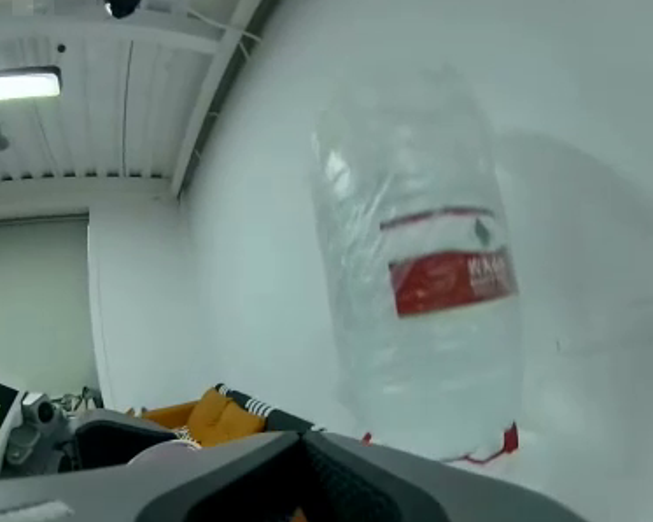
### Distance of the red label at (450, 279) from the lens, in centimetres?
24.5 cm.

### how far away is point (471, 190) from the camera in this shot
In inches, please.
10.7 in.

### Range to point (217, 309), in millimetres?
1890 mm.

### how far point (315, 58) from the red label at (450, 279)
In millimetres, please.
1069 mm.

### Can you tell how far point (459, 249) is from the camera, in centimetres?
25.2 cm.

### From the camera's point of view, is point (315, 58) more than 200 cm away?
No.

